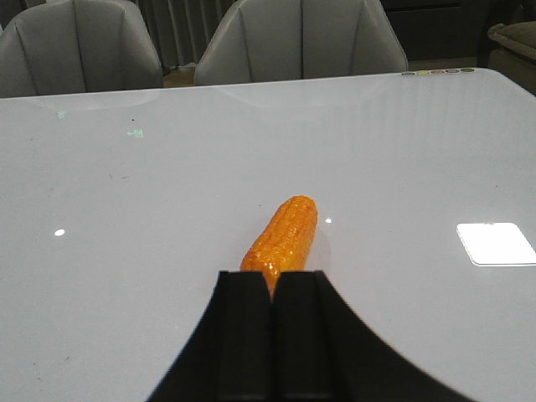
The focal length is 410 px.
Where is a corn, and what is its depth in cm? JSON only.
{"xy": [280, 250], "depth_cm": 31.9}
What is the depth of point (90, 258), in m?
0.40
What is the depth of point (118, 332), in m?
0.32
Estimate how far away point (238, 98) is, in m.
0.78
